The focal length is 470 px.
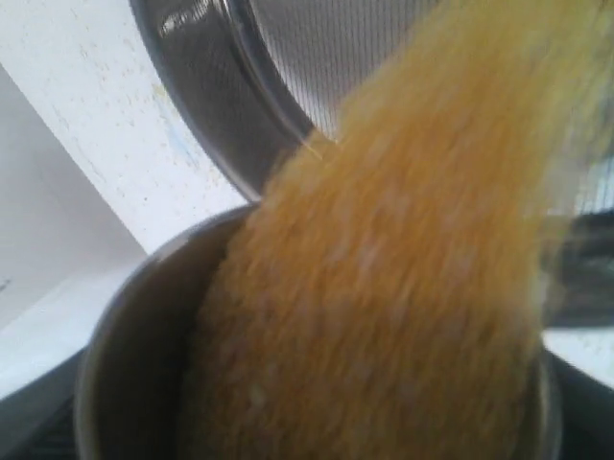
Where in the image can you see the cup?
(134,355)

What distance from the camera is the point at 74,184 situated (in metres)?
0.47

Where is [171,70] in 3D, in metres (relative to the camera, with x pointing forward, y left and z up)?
(0.182, 0.051, 0.053)

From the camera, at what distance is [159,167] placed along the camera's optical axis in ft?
1.11

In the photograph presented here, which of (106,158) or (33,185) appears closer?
(106,158)

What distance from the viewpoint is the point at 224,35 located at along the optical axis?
19.4cm

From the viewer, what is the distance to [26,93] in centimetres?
40.8

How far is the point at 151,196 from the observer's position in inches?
14.62

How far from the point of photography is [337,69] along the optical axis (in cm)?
19.3

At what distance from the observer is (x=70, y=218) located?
0.46 metres

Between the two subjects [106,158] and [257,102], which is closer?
[257,102]

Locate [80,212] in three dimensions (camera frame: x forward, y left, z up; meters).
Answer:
(0.465, 0.220, -0.003)

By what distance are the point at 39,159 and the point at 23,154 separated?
0.01m

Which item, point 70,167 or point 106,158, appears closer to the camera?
point 106,158

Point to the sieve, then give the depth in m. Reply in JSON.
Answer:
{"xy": [222, 106], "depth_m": 0.189}

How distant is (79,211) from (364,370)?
452 millimetres

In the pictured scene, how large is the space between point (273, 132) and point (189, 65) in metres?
0.04

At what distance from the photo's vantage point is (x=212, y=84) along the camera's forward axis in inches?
7.41

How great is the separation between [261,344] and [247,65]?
0.14m
